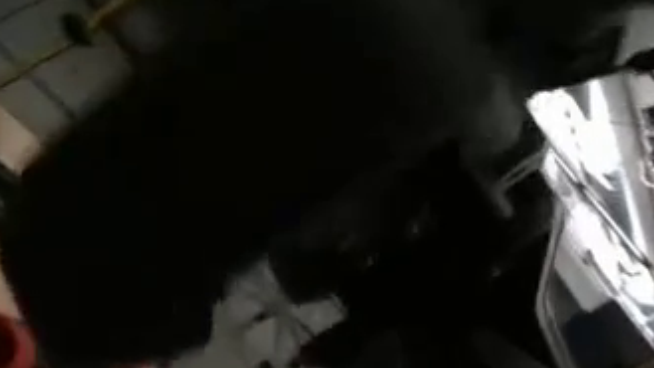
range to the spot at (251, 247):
0.066 m
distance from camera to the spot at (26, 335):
0.452 m
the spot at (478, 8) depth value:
0.136 m
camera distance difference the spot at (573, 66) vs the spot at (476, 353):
0.057 m
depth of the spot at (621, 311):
2.618 m
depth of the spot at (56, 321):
0.072 m
